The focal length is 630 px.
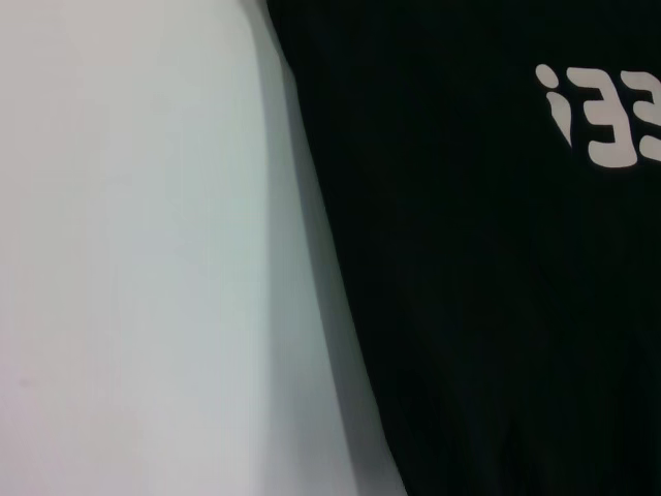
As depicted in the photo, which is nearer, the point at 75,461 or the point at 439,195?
the point at 75,461

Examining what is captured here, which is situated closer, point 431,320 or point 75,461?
point 75,461

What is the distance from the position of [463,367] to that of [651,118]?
183 millimetres

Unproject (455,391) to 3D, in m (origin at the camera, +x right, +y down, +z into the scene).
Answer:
(0.045, 0.047, 0.213)

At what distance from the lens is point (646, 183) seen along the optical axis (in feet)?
0.974

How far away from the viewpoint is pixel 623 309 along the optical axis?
0.257 metres

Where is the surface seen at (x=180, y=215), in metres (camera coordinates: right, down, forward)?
(-0.046, -0.011, 0.203)

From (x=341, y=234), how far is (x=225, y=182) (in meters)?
0.044

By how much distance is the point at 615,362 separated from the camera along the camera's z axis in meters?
0.247

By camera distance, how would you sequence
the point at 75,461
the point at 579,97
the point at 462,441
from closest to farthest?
the point at 75,461 < the point at 462,441 < the point at 579,97

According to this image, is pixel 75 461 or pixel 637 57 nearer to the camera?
pixel 75 461

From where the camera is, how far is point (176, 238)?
0.200m

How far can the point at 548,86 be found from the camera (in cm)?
29.0

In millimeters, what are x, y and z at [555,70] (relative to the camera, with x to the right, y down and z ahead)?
(108, -84, 297)

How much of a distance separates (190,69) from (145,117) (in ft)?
0.085

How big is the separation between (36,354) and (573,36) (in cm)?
27.8

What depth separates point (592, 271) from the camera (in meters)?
0.261

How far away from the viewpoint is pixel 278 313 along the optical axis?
0.208 meters

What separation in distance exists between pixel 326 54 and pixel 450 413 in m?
0.138

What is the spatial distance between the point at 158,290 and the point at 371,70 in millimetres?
120

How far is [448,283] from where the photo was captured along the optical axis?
22.9 cm

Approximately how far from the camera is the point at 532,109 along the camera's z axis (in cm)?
27.9

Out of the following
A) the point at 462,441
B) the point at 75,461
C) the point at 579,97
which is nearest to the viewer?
the point at 75,461
